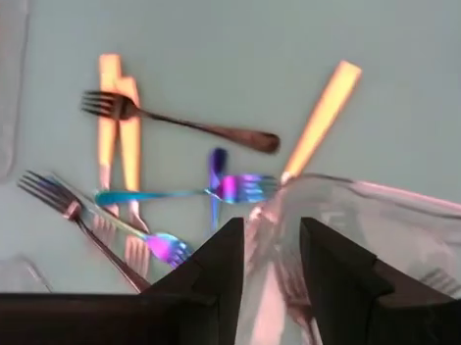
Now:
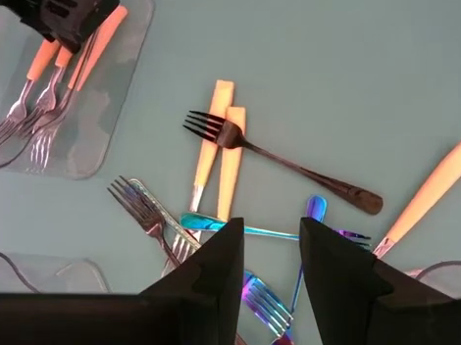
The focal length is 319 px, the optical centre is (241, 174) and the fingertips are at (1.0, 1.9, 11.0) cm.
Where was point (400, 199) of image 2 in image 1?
[294, 132]
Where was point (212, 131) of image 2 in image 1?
[106, 108]
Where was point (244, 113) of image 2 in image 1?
[134, 83]
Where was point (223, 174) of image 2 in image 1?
[125, 147]
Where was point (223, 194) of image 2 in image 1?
[129, 166]
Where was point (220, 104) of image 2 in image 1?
[108, 79]
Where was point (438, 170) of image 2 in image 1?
[324, 95]
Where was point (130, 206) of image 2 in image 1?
[47, 198]
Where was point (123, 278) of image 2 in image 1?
[58, 272]
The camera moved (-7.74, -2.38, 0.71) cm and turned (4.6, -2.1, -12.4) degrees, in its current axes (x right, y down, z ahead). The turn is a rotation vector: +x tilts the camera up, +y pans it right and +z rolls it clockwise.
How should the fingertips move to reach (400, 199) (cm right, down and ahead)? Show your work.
Same point in image 1: (294, 132)
Lens distortion: small
Without the rotation = (294, 132) rotated by (-4.6, 2.1, 12.4) degrees = (311, 171)
Parallax in x = 311 - 400 = -89 px
Pixels from centre = 311 - 241 = 70 px
Depth = (focal length * move right - pixels from centre * move ahead) / parallax = (319 * (-7.74) - 70 * 0.71) / (-89) = (-2469.06 - 49.7) / (-89) = -2518.76 / (-89) = 28.3 cm
Right of the camera ≈ 14.3 cm
Down from the camera ≈ 2.2 cm
Offset = (right, down, depth) - fingertips = (14.3, 2.2, 28.3) - (1.0, 1.9, 11.0) = (13.3, 0.3, 17.3) cm
Between the fingers? no
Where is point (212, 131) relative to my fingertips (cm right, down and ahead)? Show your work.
Same point in image 1: (106, 108)
Lens distortion: small
Without the rotation = (106, 108) rotated by (-4.6, 2.1, 12.4) degrees = (136, 110)
Parallax in x = 136 - 212 = -76 px
Pixels from centre = 136 - 241 = -105 px
Depth = (focal length * move right - pixels from centre * move ahead) / parallax = (319 * (-7.74) - (-105) * 0.71) / (-76) = (-2469.06 - (-74.55)) / (-76) = -2394.51 / (-76) = 31.5 cm
Right of the camera = (x - centre x) * depth / focal length = (212 - 241) * 31.5 / 319 = -2.9 cm
Down from the camera = (y - centre y) * depth / focal length = (131 - 174) * 31.5 / 319 = -4.2 cm
Offset = (right, down, depth) - fingertips = (-2.9, -4.2, 31.5) - (1.0, 1.9, 11.0) = (-3.9, -6.1, 20.5) cm
Between the fingers? no
